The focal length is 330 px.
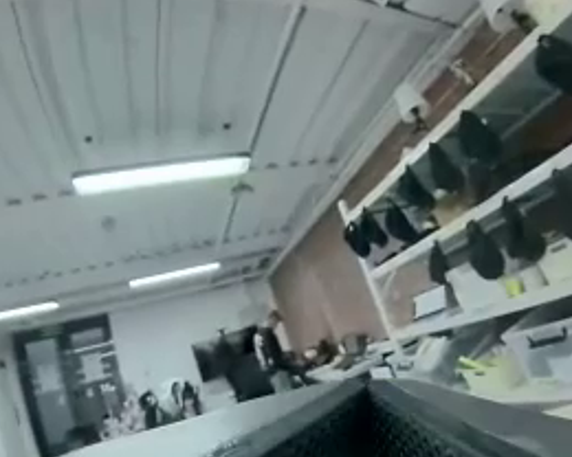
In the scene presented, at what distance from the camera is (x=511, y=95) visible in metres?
1.195

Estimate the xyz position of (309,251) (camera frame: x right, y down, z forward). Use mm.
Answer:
(313, 322, 4618)

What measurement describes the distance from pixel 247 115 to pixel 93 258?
2.944 meters

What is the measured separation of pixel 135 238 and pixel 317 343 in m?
2.858

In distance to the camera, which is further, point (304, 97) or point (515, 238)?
point (304, 97)

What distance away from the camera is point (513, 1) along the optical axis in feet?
3.096

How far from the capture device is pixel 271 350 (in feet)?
13.463

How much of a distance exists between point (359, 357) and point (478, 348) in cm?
181.7

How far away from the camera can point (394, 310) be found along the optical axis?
3022mm

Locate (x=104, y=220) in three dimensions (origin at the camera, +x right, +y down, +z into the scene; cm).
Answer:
(-188.7, -7.0, 338.2)

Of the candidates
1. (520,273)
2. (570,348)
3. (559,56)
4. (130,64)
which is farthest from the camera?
(130,64)

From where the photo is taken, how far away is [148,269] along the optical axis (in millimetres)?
4622

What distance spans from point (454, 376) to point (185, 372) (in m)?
4.457

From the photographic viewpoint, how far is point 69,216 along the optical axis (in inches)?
121.22

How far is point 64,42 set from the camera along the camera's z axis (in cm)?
155.1

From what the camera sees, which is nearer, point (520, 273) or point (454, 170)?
point (520, 273)

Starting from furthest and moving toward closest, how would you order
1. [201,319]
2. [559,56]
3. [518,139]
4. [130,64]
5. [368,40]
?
[201,319] > [368,40] > [130,64] > [518,139] > [559,56]

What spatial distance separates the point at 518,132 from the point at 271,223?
3.725 metres

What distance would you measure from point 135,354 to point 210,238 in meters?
2.202

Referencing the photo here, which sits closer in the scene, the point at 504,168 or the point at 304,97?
the point at 504,168

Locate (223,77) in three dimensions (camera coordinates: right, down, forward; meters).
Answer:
(-0.445, -1.000, 2.146)

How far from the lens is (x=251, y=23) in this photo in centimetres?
179.9

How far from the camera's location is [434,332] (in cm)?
172.7
